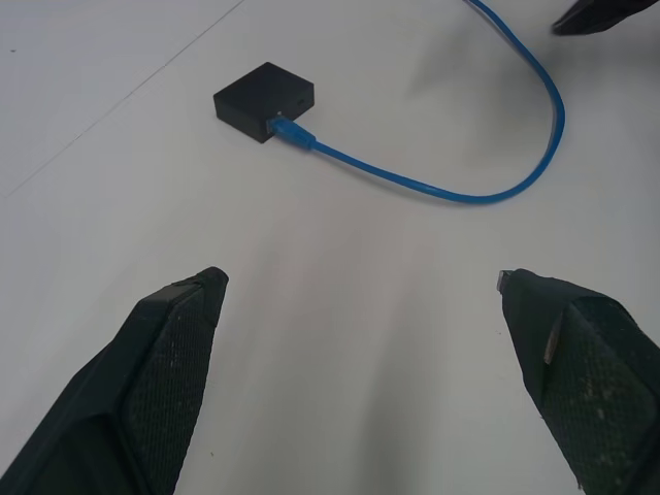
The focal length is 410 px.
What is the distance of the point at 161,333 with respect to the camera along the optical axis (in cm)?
6.8

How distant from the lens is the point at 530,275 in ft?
0.29

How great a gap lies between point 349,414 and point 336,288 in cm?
5.9

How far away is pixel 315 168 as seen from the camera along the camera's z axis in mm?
246

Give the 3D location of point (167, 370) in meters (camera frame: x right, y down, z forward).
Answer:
(-0.028, 0.021, 0.069)

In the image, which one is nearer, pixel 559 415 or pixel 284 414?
pixel 559 415

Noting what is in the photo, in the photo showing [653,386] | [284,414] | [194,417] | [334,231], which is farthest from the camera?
[334,231]

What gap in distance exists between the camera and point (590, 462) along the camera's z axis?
0.07 m

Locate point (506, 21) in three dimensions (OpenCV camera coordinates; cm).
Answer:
(15.6, -20.1, 35.4)

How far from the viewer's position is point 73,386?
0.06m

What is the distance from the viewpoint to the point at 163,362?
0.07 m

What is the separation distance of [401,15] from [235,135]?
0.668 ft

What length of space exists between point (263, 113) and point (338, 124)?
0.165 ft

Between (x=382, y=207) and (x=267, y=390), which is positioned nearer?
(x=267, y=390)

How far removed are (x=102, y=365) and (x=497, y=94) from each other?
1.011ft

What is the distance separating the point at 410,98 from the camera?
28.9cm

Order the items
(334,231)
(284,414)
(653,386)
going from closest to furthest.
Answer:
1. (653,386)
2. (284,414)
3. (334,231)

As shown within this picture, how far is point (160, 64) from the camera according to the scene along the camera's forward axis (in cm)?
30.7

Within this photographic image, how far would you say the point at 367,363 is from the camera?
181 mm

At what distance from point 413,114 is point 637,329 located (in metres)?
0.24

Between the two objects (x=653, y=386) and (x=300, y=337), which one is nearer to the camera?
(x=653, y=386)

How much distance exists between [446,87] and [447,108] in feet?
0.09

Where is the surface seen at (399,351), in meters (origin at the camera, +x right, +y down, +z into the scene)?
(0.032, 0.046, 0.185)
